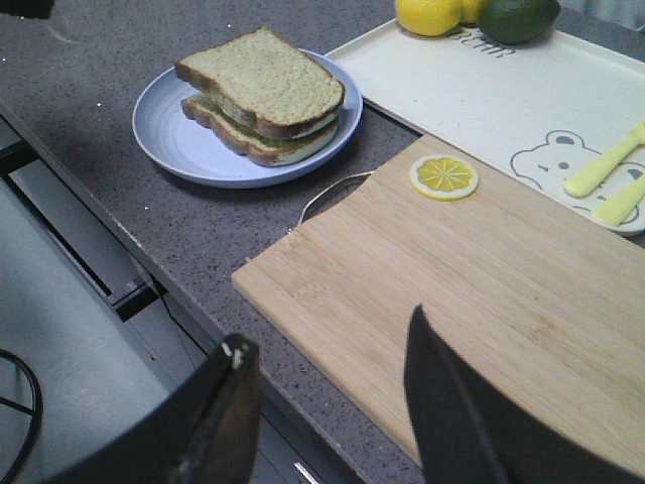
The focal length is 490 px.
Operator: Drag the cutting board near x=531, y=289 horizontally toward the nearest side edge of the frame. Which of its sides is at the front, left or right?
[A] right
[B] left
Robot: A
Operator: In a 1x2 grid whose cells are indexed by decreasing x, which cell contains the plate near x=184, y=148, column 1 or column 0?
[A] column 1
[B] column 0
Robot: A
Operator: Suppose I mirror this picture across its vertical axis. Would the plate near x=184, y=148 then appear on the left or right?
[A] left
[B] right
Robot: B
